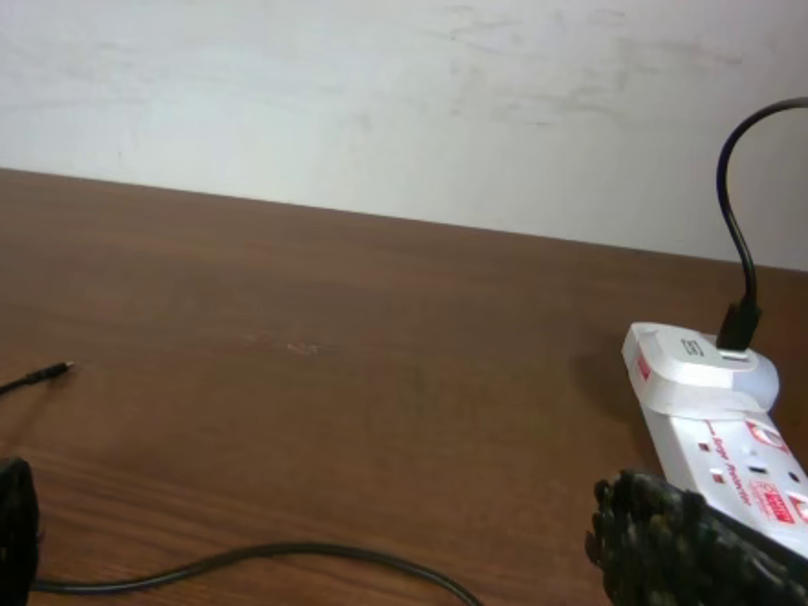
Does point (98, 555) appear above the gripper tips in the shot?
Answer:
no
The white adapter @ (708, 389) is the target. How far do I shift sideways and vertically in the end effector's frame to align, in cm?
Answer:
right by 20.7cm, down by 12.0cm
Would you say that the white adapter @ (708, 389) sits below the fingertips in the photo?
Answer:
no
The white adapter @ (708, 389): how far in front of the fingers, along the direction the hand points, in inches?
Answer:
7.7in
